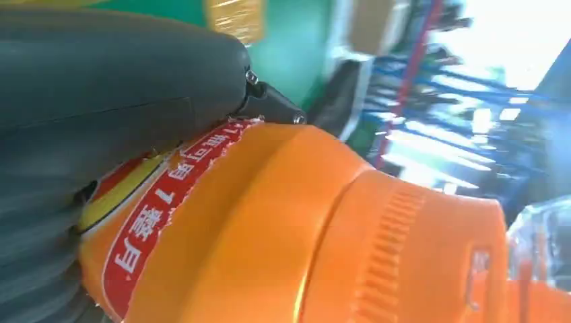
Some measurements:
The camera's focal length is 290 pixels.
Q1. how far away is the spot at pixel column 320, row 120 from the camera in this shot
A1. 84.2 cm

